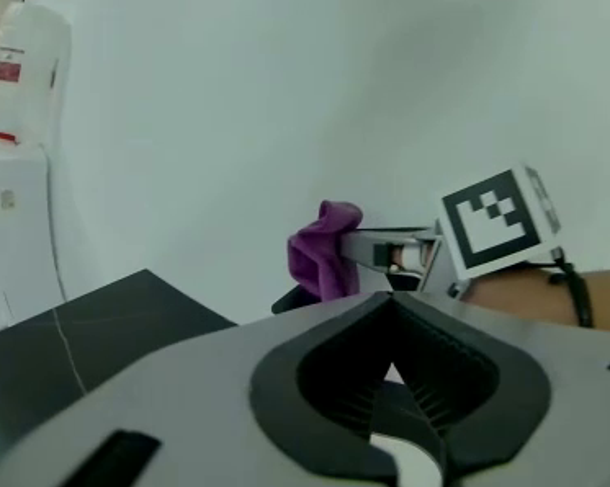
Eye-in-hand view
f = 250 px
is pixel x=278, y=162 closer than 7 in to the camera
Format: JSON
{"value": false}

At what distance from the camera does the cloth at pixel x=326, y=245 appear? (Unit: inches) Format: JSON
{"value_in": 10.0}

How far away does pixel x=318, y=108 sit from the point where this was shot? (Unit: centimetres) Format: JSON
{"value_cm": 31.4}

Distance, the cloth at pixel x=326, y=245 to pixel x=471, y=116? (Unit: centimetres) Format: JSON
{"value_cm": 24.1}

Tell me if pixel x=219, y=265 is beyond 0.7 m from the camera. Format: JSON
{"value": false}

